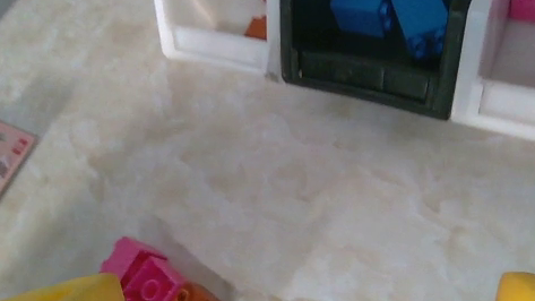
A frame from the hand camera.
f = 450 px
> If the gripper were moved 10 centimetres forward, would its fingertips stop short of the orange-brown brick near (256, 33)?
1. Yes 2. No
1
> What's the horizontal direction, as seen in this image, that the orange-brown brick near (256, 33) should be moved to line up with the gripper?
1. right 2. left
1
